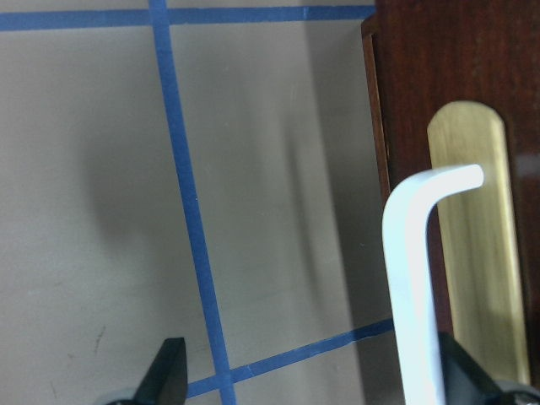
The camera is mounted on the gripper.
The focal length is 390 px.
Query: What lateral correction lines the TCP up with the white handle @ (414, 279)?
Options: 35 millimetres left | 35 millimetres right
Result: 35 millimetres right
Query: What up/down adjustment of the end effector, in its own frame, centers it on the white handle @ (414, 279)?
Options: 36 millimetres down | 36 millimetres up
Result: 36 millimetres up
